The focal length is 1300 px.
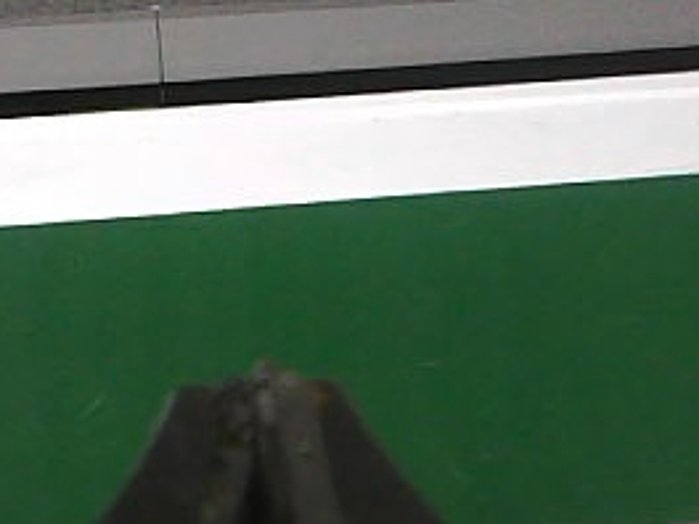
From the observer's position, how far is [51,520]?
36.1 centimetres

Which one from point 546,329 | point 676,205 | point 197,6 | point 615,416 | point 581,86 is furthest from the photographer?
point 581,86

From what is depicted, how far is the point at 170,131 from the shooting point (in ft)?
2.034

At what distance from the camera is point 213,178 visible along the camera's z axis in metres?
0.592

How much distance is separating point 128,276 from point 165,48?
20.9 centimetres

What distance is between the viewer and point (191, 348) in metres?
0.414

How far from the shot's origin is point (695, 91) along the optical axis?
0.654 metres

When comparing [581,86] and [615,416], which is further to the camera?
[581,86]

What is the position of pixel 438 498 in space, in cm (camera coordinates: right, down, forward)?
(2.4, 6.6, 37.2)

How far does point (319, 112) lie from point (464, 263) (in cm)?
20.9

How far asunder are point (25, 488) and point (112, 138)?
0.273m

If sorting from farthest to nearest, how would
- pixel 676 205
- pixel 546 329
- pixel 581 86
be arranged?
1. pixel 581 86
2. pixel 676 205
3. pixel 546 329

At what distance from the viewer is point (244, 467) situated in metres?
0.095

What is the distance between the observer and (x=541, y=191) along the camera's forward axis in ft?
1.565

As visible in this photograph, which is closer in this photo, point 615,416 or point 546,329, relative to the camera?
point 615,416

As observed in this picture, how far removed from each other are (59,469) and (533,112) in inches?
13.45

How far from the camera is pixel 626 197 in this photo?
0.476m

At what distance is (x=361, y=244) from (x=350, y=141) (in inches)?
6.70

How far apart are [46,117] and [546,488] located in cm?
34.7

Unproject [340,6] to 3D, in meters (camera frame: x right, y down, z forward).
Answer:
(-0.004, -0.121, 0.613)

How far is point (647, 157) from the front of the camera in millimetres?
612

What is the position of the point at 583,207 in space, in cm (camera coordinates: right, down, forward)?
(8.3, -2.0, 47.1)

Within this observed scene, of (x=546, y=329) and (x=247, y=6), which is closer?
(x=546, y=329)
